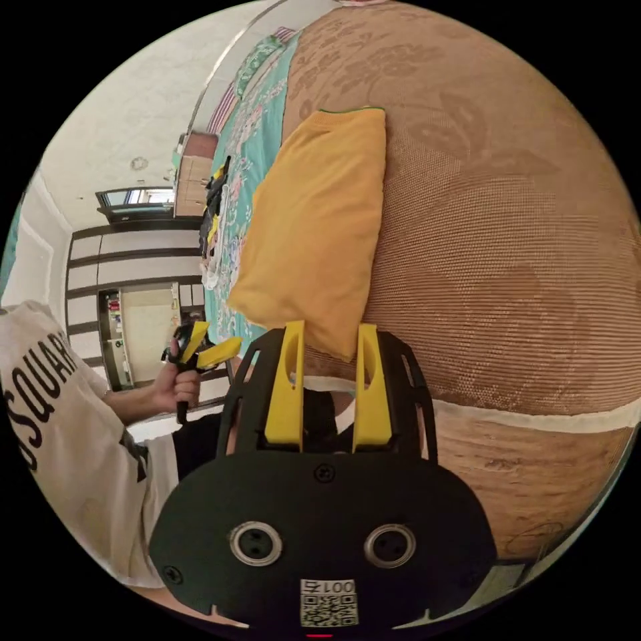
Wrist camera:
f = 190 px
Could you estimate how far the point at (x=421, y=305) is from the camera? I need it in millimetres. About 124 millimetres.
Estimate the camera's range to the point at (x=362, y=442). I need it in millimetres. The camera is 59 millimetres from the point at (x=362, y=442).
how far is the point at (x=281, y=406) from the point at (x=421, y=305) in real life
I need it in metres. About 0.113 metres, straight-line.
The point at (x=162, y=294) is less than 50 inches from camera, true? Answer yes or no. no
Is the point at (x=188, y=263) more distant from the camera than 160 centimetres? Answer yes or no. yes
